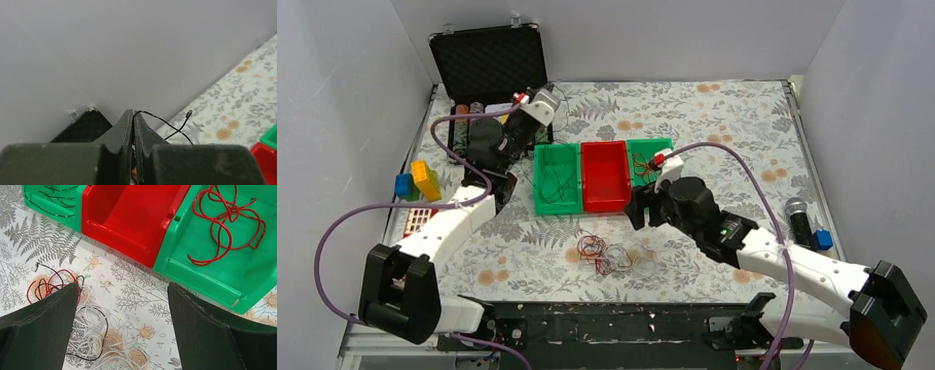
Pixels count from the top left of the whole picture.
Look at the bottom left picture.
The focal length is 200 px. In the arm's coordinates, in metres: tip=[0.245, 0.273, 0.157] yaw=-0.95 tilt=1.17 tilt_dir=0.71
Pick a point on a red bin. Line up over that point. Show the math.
Red bin: pixel (144, 196)
Going straight down, the gripper lands at: (143, 303)
Offset right in the image ≈ 0.006 m
Offset up in the image ≈ 0.172 m
Image right, in the arm's axes = (cos(yaw), sin(yaw)) = (cos(-0.95), sin(-0.95)) = (0.582, -0.813)
Image up, in the arm's axes = (-sin(yaw), cos(yaw)) = (0.813, 0.582)
Move = offset right × image right + offset up × image up = 0.006 × (0.582, -0.813) + 0.172 × (0.813, 0.582) = (0.143, 0.095) m
Goal = tip + move = (0.245, 0.273) + (0.143, 0.095) = (0.388, 0.368) m
Length of the move = √(0.143² + 0.095²) = 0.172 m
Lined up before moving (within 0.02 m)? 0.172 ≥ 0.02, so no
